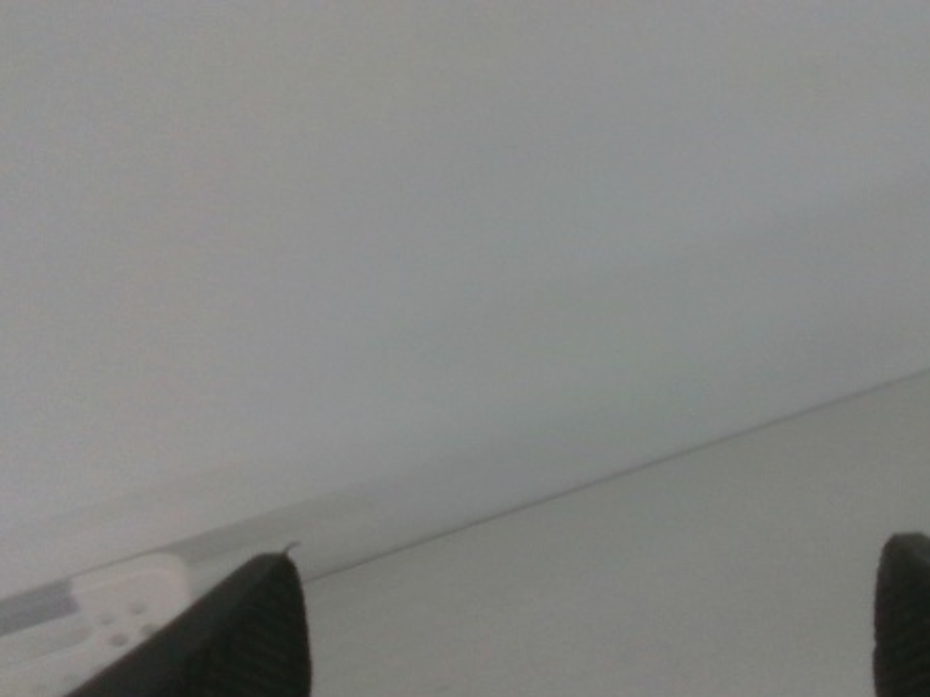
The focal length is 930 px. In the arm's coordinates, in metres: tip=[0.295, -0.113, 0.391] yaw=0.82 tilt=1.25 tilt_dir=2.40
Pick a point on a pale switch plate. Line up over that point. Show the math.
Pale switch plate: at (60, 615)
Going straight down, the gripper lands: below the picture
Gap right in the picture ≈ -0.264 m
Gap up in the picture ≈ 0.214 m
Picture right, in the arm's axes = (cos(yaw), sin(yaw)) = (cos(0.82), sin(0.82)) = (0.682, 0.731)
Picture up, in the arm's axes = (-sin(yaw), cos(yaw)) = (-0.731, 0.682)
Move = gap right × picture right + gap up × picture up = -0.264 × (0.682, 0.731) + 0.214 × (-0.731, 0.682) = (-0.336, -0.047) m
Target = tip + move = (0.295, -0.113) + (-0.336, -0.047) = (-0.041, -0.160) m
Length of the move = √((-0.336)² + (-0.047)²) = 0.339 m
Already lined up (within 0.02 m)? 0.339 ≥ 0.02, so no
